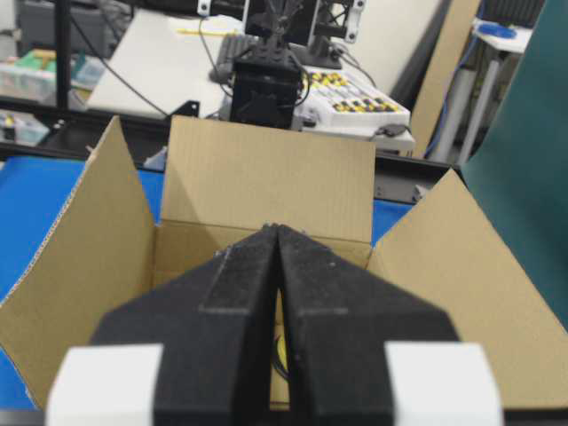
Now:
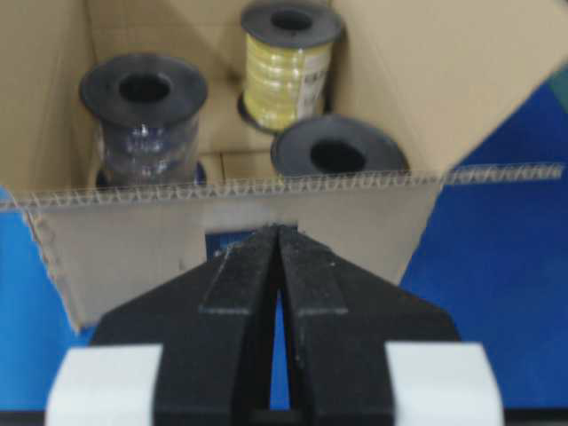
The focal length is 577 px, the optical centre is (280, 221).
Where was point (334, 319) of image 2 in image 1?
on the gripper
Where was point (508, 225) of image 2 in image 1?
out of view
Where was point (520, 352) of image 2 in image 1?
out of view
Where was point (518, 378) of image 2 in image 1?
out of view
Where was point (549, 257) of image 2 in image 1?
out of view
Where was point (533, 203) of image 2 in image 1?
out of view
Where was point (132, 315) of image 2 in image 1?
on the gripper
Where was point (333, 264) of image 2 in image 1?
on the gripper
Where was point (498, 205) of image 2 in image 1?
out of view
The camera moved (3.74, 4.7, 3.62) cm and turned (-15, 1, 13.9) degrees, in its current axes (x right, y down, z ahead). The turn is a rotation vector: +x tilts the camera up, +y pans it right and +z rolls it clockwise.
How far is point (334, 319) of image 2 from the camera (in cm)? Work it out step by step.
In image 1: it moves with the camera, so can't triangulate
Depth by eye ≈ 9.3 cm
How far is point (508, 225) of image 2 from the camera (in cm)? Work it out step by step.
In image 1: out of view, so can't triangulate
Depth by eye ≈ 40.9 cm
